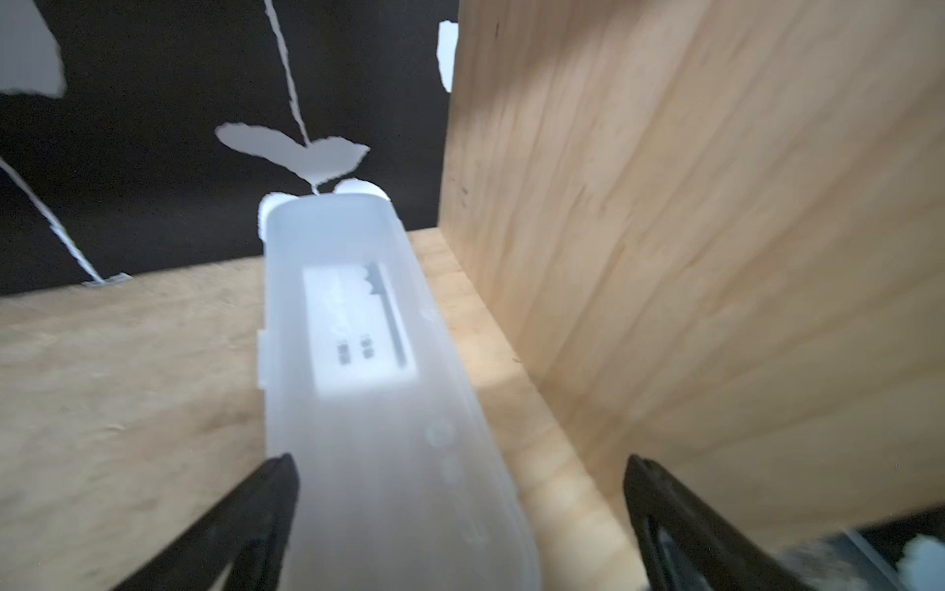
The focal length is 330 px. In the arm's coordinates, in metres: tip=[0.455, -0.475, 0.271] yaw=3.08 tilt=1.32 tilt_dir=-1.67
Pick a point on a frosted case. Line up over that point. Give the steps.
Frosted case: pixel (362, 403)
Spot straight below the gripper: (450, 514)
Gap right in the image ≈ -0.036 m
Gap up in the image ≈ 0.028 m
Image right, in the arm's axes = (cos(yaw), sin(yaw)) = (cos(3.08), sin(3.08)) = (-0.998, 0.062)
Image up, in the arm's axes = (-sin(yaw), cos(yaw)) = (-0.062, -0.998)
Move = gap right × image right + gap up × image up = -0.036 × (-0.998, 0.062) + 0.028 × (-0.062, -0.998) = (0.034, -0.030) m
Goal = tip + move = (0.455, -0.475) + (0.034, -0.030) = (0.489, -0.505) m
Length of the move = √(0.034² + (-0.030)²) = 0.045 m
Lined up already (within 0.02 m)? 0.045 ≥ 0.02, so no
